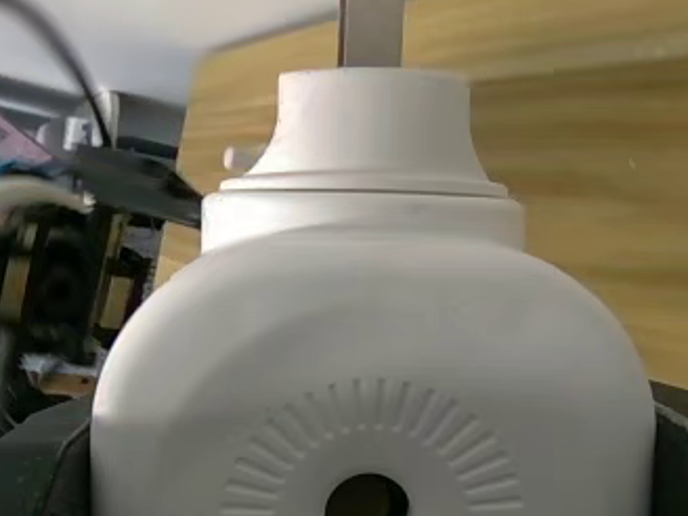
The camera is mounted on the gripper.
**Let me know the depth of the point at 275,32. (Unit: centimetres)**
72.1 cm

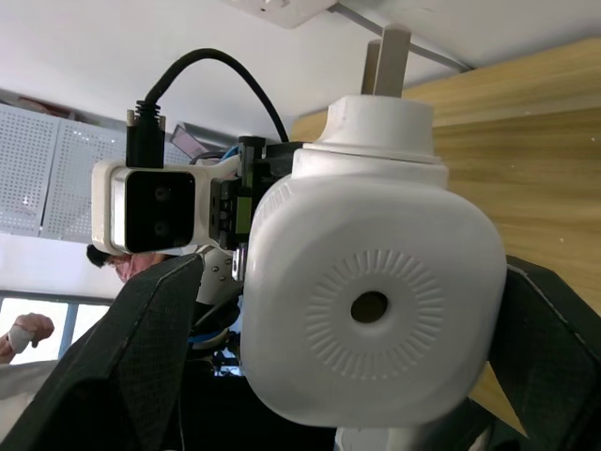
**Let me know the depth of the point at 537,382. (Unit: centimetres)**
7.0 cm

